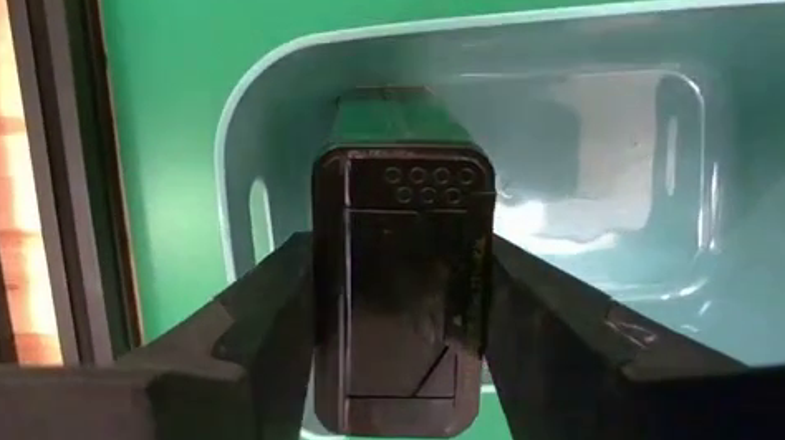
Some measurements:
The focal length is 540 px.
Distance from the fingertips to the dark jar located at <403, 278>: 1.7 centimeters.
